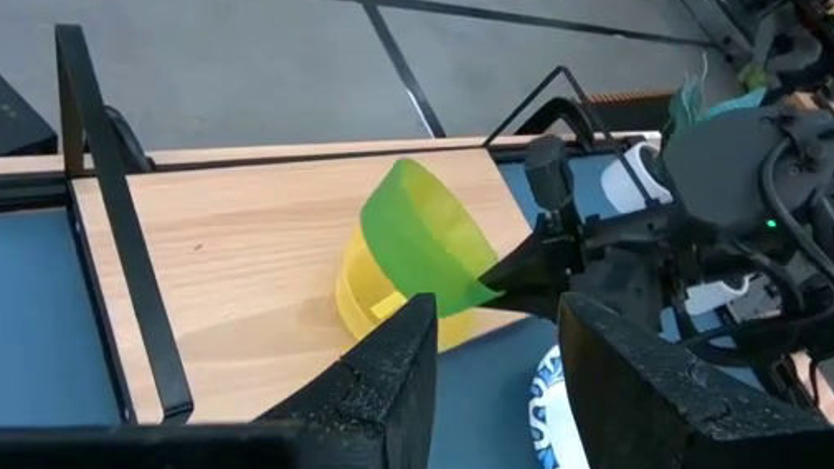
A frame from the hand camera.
Input: Would moving the gripper 10 centimeters in its pointing direction leave it still before the yellow-green bowl @ <365, 298>?
A: No B: Yes
Output: B
Input: For the next grasp on the yellow-green bowl @ <365, 298>, shift left or shift right?
A: left B: right
Output: A
